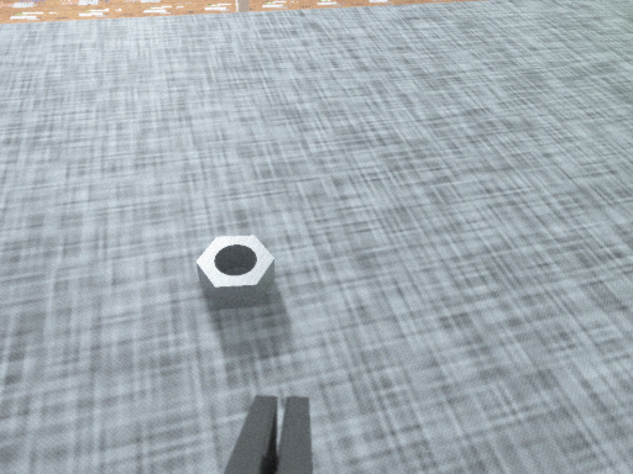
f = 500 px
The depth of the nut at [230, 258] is 30.1 cm.
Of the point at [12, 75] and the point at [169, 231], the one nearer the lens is the point at [169, 231].
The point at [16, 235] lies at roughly 31.6 cm from the camera.
